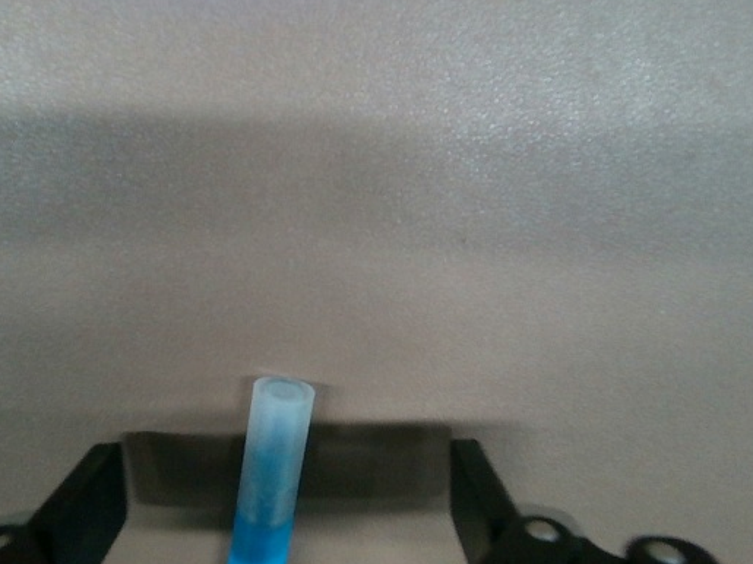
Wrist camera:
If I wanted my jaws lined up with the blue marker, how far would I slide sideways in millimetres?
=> left: 3
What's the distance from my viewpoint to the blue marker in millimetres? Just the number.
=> 139
